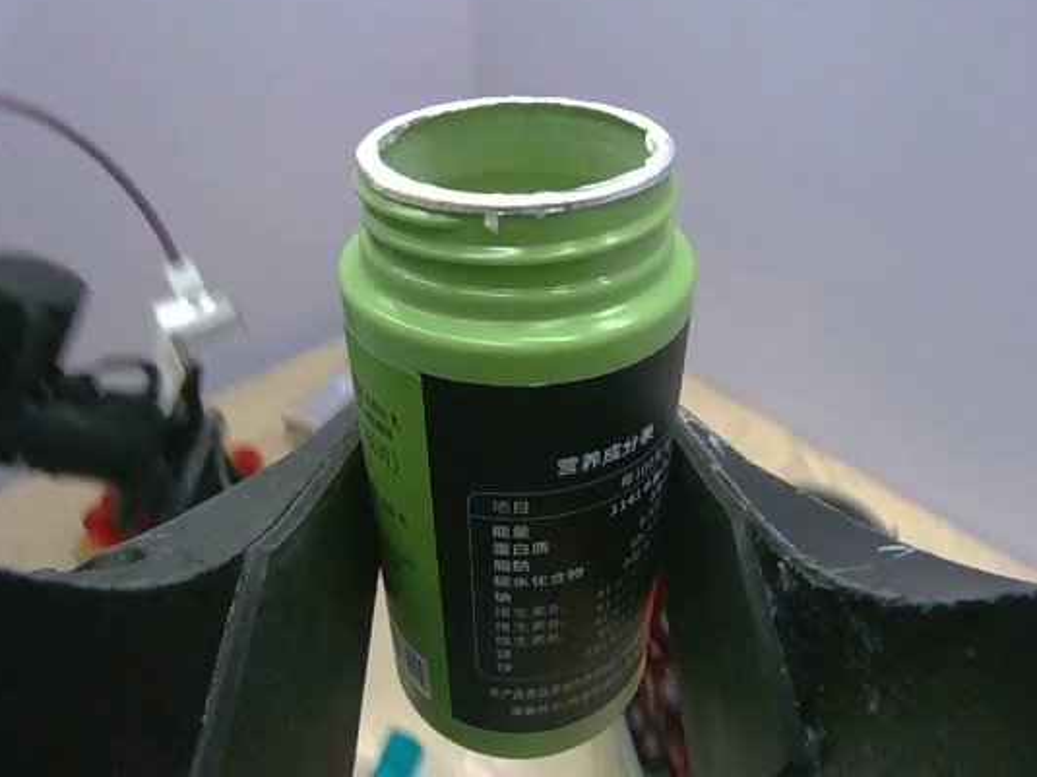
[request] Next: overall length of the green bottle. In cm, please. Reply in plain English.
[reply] The object referred to as the green bottle is roughly 10.5 cm long.
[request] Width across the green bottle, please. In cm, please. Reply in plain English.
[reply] The width of the green bottle is 4.5 cm.
